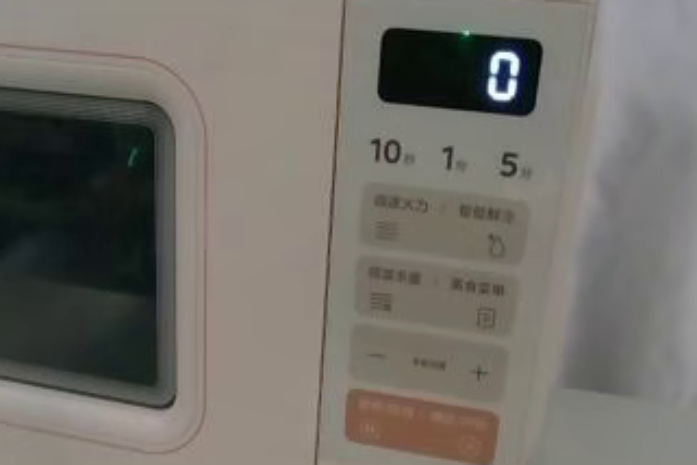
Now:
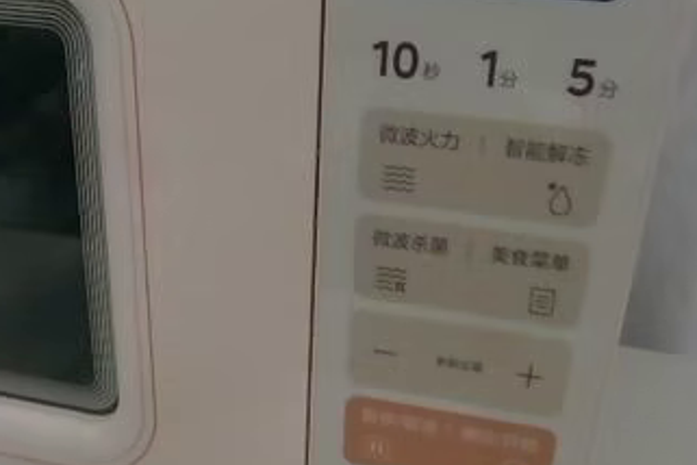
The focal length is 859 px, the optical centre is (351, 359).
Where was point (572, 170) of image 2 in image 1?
[504, 226]
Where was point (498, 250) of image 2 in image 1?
[456, 281]
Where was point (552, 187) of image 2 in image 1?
[491, 238]
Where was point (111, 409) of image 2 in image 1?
[170, 404]
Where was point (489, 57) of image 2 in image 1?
[448, 150]
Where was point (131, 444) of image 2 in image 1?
[184, 430]
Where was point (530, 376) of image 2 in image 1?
[480, 373]
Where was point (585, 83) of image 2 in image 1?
[511, 168]
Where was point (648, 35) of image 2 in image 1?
[550, 138]
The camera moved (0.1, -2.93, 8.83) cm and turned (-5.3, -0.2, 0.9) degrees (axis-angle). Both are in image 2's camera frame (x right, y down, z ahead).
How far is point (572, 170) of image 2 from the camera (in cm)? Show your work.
Same point in image 1: (504, 226)
Lens distortion: small
Corrected for the turn = (504, 226) rotated by (5.3, 0.2, -0.9) degrees = (507, 141)
Parallax in x = 507 - 572 = -65 px
Pixels from centre = 507 - 351 = 156 px
Depth = (focal length · move right - pixels from centre · move ahead) / parallax = (859 · 0.1 - 156 · 8.83) / (-65) = (85.9 - 1377.48) / (-65) = -1291.58 / (-65) = 19.9 cm
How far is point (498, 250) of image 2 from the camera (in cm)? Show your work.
Same point in image 1: (456, 281)
Lens distortion: small
Corrected for the turn = (456, 281) rotated by (5.3, 0.2, -0.9) degrees = (459, 198)
Parallax in y = 198 - 250 = -52 px
Pixels from centre = 198 - 359 = -161 px
Depth = (focal length · move down - pixels from centre · move ahead) / parallax = (859 · (-2.93) - (-161) · 8.83) / (-52) = (-2516.87 - (-1421.63)) / (-52) = -1095.24 / (-52) = 21.1 cm
